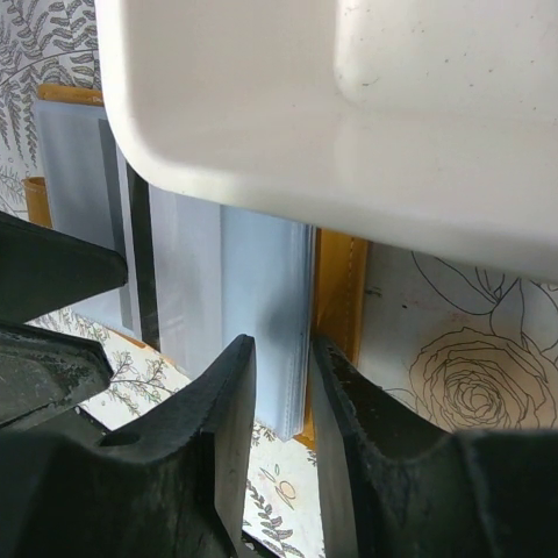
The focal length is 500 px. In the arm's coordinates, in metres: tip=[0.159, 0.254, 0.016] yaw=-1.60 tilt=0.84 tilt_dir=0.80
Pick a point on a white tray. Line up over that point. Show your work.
White tray: at (531, 138)
Where the gripper would land: (282, 346)
Gap right in the picture: about 0.062 m
Gap up in the picture: about 0.062 m
Picture right, in the arm's axes = (cos(yaw), sin(yaw)) = (cos(-1.60), sin(-1.60)) = (-0.029, -1.000)
Picture up, in the arm's axes = (-sin(yaw), cos(yaw)) = (1.000, -0.029)
Move = gap right * picture right + gap up * picture up = 0.062 * (-0.029, -1.000) + 0.062 * (1.000, -0.029) = (0.060, -0.064) m
Goal = tip + move = (0.159, 0.254) + (0.060, -0.064) = (0.219, 0.190) m
Distance to move = sqrt(0.060^2 + (-0.064)^2) = 0.088 m
Lined up to begin with (within 0.02 m)? 0.088 >= 0.02, so no
